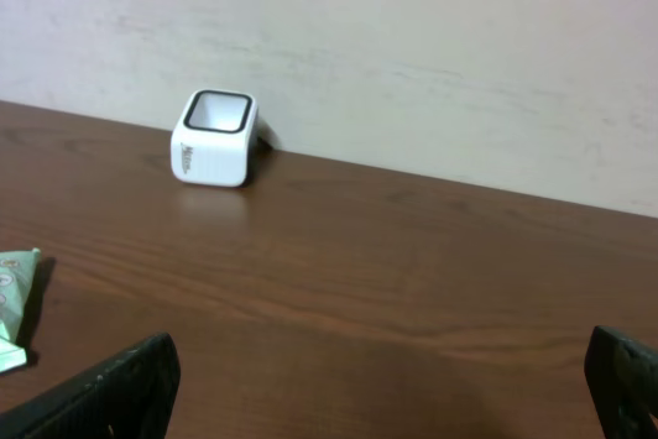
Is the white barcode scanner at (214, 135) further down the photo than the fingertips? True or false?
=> false
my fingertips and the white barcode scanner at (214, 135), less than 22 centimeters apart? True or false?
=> false
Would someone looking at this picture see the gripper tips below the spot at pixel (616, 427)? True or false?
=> false
